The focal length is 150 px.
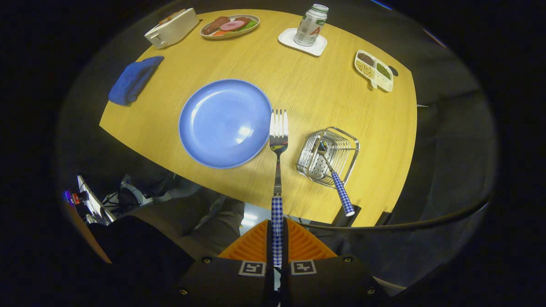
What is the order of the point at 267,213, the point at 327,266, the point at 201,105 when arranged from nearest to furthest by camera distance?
the point at 327,266, the point at 201,105, the point at 267,213

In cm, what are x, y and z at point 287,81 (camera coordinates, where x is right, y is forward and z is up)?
(3.4, 31.9, 19.8)

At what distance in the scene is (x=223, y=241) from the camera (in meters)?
0.352

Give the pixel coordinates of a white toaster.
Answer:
(171, 27)

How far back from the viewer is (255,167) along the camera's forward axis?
0.316 m

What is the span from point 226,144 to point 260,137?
7.5 cm

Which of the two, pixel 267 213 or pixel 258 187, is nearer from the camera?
pixel 258 187

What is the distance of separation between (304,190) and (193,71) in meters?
0.452

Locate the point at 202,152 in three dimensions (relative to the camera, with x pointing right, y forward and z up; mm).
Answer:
(-148, 295, 4)

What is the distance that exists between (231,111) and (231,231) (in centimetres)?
44.4

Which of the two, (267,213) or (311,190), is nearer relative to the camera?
(311,190)

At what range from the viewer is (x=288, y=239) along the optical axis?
0.312 ft

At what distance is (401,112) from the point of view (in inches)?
13.28

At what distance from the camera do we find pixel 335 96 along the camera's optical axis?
0.324m

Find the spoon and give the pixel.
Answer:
(335, 175)

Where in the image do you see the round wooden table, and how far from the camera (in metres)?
[302,88], 0.321 metres

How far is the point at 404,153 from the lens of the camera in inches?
13.21

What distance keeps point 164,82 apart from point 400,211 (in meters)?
0.882

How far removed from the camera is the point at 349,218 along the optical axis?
317 mm

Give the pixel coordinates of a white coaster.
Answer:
(315,50)

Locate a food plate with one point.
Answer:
(230, 26)

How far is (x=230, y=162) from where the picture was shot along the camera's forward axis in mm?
294

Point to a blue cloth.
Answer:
(133, 79)
